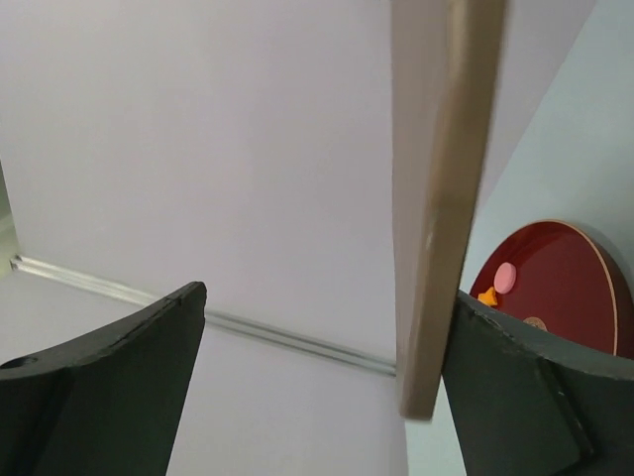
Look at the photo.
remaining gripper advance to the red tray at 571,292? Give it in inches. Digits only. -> 5.4
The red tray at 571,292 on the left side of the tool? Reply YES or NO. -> NO
